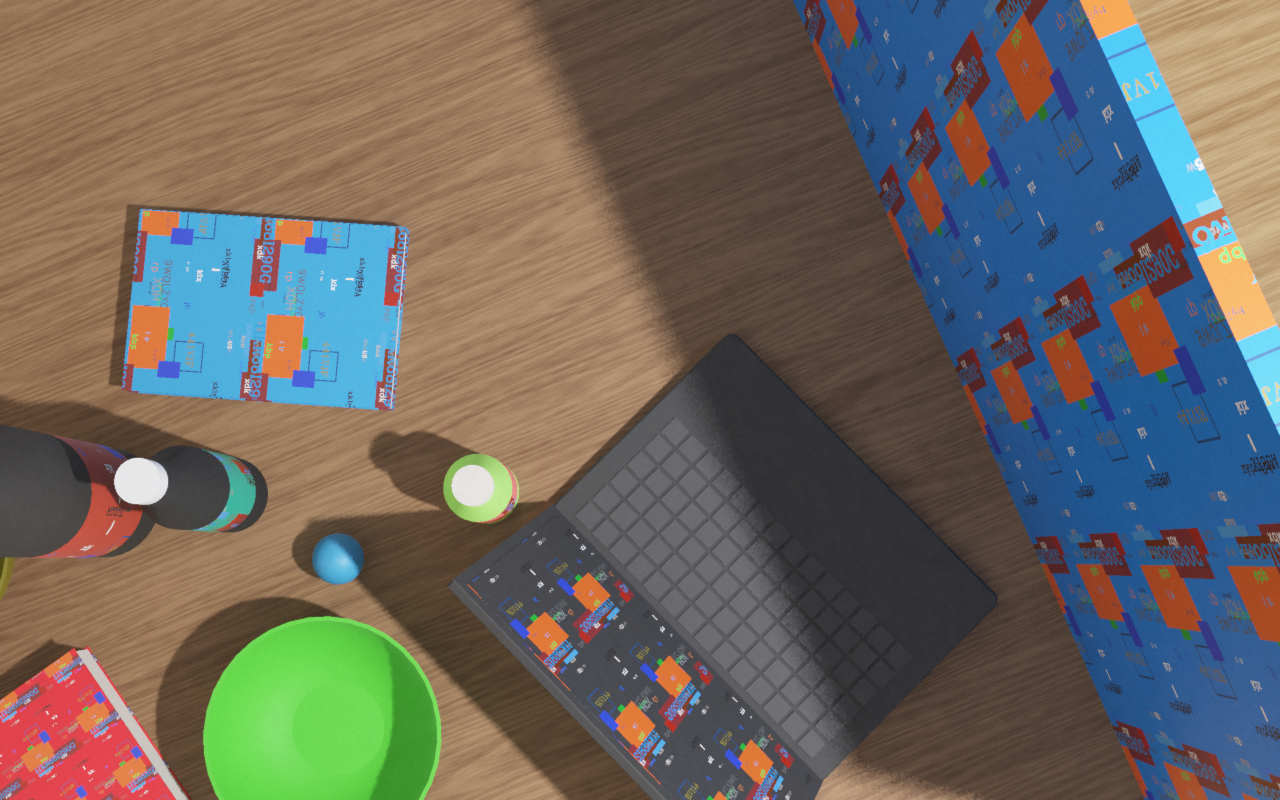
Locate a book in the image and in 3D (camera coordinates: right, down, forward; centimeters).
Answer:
[266,309], at (-29.7, -7.2, 126.4)

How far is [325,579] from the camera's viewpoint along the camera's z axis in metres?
1.23

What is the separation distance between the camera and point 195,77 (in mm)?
1303

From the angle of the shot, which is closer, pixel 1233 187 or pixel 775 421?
pixel 775 421

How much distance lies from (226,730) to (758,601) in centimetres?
42.0

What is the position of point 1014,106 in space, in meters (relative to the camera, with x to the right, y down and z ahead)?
(0.208, -0.163, 0.885)

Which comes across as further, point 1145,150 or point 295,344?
point 295,344

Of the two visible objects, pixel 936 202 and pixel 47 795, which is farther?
pixel 47 795

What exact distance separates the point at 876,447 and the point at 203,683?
1.852 feet

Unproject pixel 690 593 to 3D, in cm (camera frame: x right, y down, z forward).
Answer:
(4.0, 15.2, 124.5)

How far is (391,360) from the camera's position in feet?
4.13

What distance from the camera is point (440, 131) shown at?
1297 millimetres

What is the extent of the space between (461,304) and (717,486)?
25.3cm

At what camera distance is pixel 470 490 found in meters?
1.16

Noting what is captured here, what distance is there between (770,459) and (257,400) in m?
0.41

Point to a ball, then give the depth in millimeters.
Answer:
(338, 559), 1224 millimeters

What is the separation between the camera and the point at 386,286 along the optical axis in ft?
4.15

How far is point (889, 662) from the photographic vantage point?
1239mm

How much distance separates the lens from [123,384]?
125.9 cm
